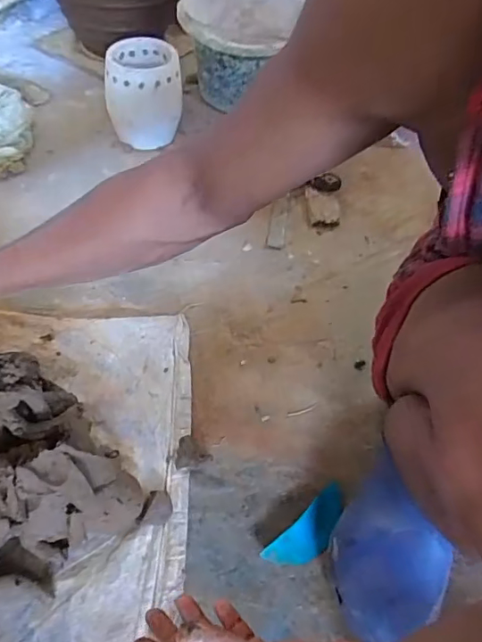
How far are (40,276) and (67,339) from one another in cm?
24.1

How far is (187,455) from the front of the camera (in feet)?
1.931

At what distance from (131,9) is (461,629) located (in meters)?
1.180

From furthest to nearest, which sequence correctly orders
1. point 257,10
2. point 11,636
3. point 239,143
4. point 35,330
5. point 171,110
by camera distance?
point 257,10 > point 171,110 > point 35,330 > point 11,636 > point 239,143

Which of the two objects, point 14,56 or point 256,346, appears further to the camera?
point 14,56

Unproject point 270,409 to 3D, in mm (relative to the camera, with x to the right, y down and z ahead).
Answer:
(36, 114, 646)

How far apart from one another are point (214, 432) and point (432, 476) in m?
0.407

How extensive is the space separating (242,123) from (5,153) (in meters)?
0.686

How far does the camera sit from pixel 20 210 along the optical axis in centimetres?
84.9

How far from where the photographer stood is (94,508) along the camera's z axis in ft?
1.580

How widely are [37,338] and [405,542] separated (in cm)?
51.0

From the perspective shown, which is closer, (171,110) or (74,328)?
(74,328)

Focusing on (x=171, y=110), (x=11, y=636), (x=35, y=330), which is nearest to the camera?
(x=11, y=636)

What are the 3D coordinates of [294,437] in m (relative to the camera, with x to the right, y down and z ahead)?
(0.064, 0.143, 0.621)

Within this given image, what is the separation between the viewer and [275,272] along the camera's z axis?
2.582 feet

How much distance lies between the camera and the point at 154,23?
3.699ft

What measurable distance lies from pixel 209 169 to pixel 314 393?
0.372 m

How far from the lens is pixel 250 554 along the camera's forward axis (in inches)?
20.95

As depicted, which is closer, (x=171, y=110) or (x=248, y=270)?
(x=248, y=270)

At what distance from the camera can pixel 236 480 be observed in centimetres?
58.1

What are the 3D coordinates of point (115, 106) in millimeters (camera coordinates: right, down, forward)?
(-215, -364, 882)

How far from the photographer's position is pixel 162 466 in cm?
57.9

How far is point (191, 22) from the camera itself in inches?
36.53
